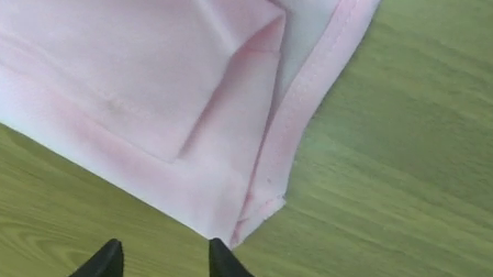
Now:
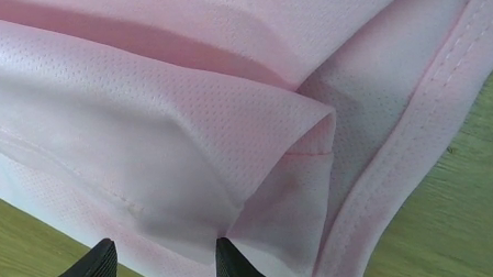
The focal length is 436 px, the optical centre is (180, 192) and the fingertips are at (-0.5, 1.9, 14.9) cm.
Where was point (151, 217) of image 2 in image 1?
[128, 112]
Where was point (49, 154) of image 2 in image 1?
[40, 51]
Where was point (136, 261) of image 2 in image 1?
[102, 167]
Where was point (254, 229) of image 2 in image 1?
[215, 120]
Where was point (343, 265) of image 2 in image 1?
[279, 149]
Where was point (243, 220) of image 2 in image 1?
[209, 109]
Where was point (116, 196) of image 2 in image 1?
[100, 91]
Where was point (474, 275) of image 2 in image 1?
[366, 160]
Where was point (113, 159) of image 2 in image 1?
[106, 52]
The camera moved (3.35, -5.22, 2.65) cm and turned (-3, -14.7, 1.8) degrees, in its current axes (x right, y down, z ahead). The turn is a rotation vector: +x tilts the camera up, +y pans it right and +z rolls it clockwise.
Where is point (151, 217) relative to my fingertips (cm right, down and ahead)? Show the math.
Same point in image 1: (128, 112)
Lens distortion: small
Without the rotation = (128, 112) rotated by (3, 14.7, -1.8) degrees = (238, 88)
Parallax in y = 88 − 217 = -129 px
Pixels from centre = 88 − 192 = -104 px
Depth = (focal length × move down − pixels from centre × move ahead) / parallax = (436 × (-5.22) − (-104) × 2.65) / (-129) = (-2275.92 − (-275.6)) / (-129) = -2000.32 / (-129) = 15.5 cm
Right of the camera = (x − centre x) × depth / focal length = (151 − 180) × 15.5 / 436 = -1.0 cm
Down from the camera = (y − centre y) × depth / focal length = (217 − 192) × 15.5 / 436 = 0.9 cm
From the fingertips = (right, down, depth) − fingertips = (-1.0, 0.9, 15.5) − (-0.5, 1.9, 14.9) = (-0.5, -1.0, 0.6) cm
Between the fingers? maybe
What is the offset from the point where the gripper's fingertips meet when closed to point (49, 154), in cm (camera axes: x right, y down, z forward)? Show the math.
Same point in image 1: (40, 51)
Lens distortion: small
Without the rotation = (40, 51) rotated by (3, 14.7, -1.8) degrees = (150, 35)
Parallax in y = 35 − 154 = -119 px
Pixels from centre = 35 − 192 = -157 px
Depth = (focal length × move down − pixels from centre × move ahead) / parallax = (436 × (-5.22) − (-157) × 2.65) / (-119) = (-2275.92 − (-416.05)) / (-119) = -1859.87 / (-119) = 15.6 cm
Right of the camera = (x − centre x) × depth / focal length = (49 − 180) × 15.6 / 436 = -4.7 cm
Down from the camera = (y − centre y) × depth / focal length = (154 − 192) × 15.6 / 436 = -1.4 cm
From the fingertips = (right, down, depth) − fingertips = (-4.7, -1.4, 15.6) − (-0.5, 1.9, 14.9) = (-4.2, -3.3, 0.7) cm
Between the fingers? no
